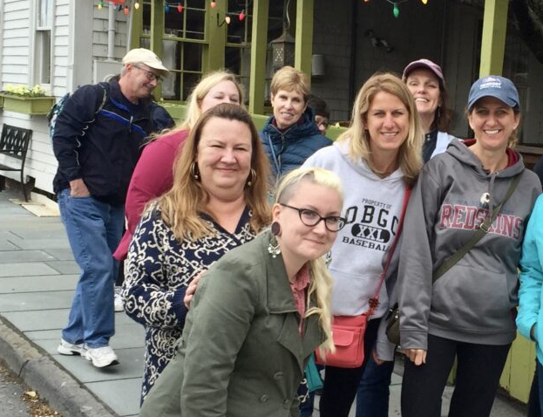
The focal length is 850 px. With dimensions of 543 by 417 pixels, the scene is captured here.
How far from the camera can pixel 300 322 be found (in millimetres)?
2517

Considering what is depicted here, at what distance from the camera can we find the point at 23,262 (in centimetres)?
879

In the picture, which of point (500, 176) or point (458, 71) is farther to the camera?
point (458, 71)

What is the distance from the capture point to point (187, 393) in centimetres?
230

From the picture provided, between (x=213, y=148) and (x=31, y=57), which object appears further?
(x=31, y=57)

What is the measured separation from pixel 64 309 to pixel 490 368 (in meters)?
4.52

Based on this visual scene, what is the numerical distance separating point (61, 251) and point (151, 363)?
6.67 meters

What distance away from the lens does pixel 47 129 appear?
12180 millimetres

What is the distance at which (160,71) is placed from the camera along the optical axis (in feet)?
17.4

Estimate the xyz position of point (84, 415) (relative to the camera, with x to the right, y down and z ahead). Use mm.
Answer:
(-1032, 1143, 4886)

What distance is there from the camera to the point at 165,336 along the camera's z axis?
291cm

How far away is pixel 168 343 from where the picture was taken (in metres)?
2.90

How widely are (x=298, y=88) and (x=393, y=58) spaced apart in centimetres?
875

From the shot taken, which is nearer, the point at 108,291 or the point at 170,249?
the point at 170,249

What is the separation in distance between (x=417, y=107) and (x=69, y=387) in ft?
9.48

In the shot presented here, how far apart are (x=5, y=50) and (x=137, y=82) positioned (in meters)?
9.25

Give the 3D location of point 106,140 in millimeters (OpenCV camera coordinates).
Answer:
(-1036, -429, 5435)

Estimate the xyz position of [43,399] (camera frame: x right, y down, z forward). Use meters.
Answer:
(-1.41, 1.18, 5.48)

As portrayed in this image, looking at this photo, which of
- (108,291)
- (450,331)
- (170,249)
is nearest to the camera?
(170,249)

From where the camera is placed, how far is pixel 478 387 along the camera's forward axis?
3340mm

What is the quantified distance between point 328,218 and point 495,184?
3.78 feet

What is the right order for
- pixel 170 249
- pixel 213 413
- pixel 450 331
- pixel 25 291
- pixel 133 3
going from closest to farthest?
pixel 213 413, pixel 170 249, pixel 450 331, pixel 25 291, pixel 133 3

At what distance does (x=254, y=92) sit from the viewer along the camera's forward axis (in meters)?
9.23
